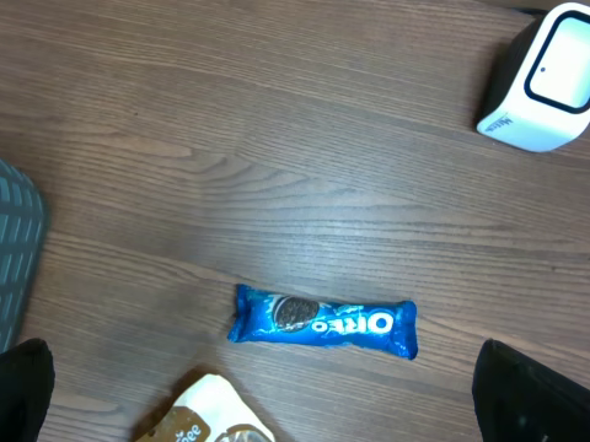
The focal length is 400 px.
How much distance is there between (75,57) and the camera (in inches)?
16.55

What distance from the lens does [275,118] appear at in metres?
0.448

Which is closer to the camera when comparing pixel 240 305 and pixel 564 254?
pixel 240 305

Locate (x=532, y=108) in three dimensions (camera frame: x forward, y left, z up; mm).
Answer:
(424, -238, 113)

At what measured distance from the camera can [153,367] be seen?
1.345ft

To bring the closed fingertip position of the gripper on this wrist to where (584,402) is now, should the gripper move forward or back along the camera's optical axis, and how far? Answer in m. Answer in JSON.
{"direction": "back", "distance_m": 0.026}

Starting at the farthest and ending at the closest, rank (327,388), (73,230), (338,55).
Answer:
(338,55), (327,388), (73,230)

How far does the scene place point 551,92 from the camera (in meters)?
0.422

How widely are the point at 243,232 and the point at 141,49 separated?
0.235 meters

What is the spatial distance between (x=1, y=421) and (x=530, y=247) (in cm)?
52.1

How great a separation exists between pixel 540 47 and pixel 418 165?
0.513 ft

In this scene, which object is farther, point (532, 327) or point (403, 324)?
point (532, 327)

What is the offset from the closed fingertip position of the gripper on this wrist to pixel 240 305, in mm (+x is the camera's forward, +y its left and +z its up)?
(317, 48, -54)

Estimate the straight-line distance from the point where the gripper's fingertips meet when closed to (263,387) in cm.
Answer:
36.2

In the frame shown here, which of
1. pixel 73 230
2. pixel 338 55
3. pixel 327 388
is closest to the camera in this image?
pixel 73 230

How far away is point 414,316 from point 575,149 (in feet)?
0.925

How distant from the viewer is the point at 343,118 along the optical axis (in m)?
0.460

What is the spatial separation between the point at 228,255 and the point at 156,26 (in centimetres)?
27.1

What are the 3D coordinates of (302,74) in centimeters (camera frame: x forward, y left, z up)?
(45.7, -0.8, 16.7)

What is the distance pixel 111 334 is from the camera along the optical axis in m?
0.406

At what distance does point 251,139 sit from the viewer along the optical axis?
1.451 feet

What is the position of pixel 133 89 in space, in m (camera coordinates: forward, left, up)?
(0.427, 0.179, 0.147)

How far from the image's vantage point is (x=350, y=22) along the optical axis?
1.540 ft

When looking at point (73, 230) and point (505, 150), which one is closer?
point (73, 230)

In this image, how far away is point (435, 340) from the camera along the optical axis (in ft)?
1.497

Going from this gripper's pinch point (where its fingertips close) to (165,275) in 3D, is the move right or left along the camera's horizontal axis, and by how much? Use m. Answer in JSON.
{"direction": "left", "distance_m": 0.130}

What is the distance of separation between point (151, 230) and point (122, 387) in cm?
16.9
